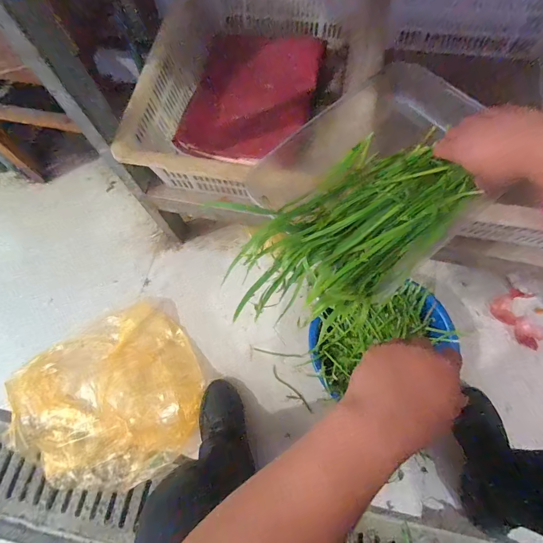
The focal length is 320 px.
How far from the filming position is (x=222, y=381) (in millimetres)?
802

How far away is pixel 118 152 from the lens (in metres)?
0.534

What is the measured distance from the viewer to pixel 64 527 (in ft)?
2.352

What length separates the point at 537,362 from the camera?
31.16 inches

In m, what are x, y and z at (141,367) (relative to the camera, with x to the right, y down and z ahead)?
(-0.317, 0.233, 0.776)

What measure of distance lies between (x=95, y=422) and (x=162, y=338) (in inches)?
9.69

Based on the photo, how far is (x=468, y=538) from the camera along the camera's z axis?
2.274ft

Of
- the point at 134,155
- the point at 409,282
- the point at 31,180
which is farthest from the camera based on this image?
the point at 31,180

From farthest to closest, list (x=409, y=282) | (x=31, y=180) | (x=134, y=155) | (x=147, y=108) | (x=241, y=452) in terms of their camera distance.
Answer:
(x=31, y=180)
(x=409, y=282)
(x=241, y=452)
(x=147, y=108)
(x=134, y=155)

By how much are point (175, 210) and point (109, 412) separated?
49.5 cm

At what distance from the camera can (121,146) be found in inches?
20.90

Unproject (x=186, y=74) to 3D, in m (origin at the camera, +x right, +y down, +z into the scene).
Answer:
(-0.186, -0.429, 0.694)

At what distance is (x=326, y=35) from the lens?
2.531 feet

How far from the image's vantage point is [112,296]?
890mm

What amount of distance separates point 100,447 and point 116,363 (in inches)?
7.76

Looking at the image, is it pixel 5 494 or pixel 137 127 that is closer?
pixel 137 127

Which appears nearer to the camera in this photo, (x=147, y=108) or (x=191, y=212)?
(x=147, y=108)

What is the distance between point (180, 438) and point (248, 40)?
0.939m

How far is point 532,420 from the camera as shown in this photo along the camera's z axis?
75.0 centimetres

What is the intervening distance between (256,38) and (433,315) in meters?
0.790

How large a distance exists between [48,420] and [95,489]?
0.201m

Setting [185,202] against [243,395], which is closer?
[185,202]

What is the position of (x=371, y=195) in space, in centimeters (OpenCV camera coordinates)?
(14.2, -10.7, 45.1)
